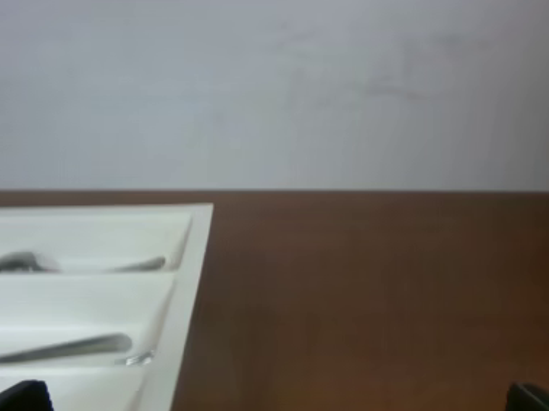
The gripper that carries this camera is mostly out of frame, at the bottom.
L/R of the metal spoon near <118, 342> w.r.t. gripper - left
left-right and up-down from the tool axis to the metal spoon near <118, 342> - 12 cm left; 16 cm down
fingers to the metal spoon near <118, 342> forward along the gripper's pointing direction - 23 cm
